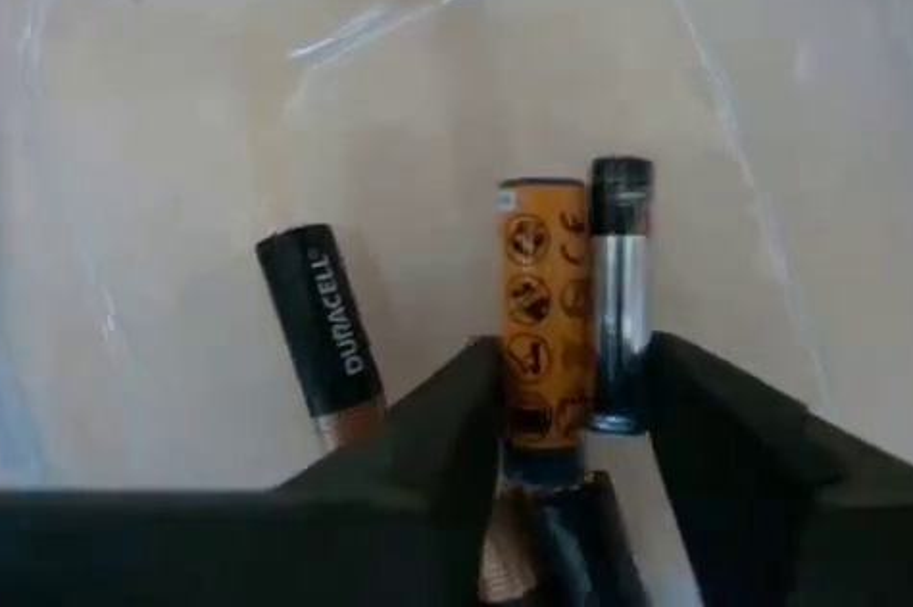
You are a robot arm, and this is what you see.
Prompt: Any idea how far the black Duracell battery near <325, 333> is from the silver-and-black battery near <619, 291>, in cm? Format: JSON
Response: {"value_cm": 5.2}

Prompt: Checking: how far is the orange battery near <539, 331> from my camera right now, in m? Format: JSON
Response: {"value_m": 0.096}

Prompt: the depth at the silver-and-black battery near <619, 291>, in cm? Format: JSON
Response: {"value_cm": 9.8}

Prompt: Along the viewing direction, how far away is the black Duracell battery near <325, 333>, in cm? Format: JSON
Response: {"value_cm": 10.9}

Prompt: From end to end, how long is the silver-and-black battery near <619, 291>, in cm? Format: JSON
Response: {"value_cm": 4.4}

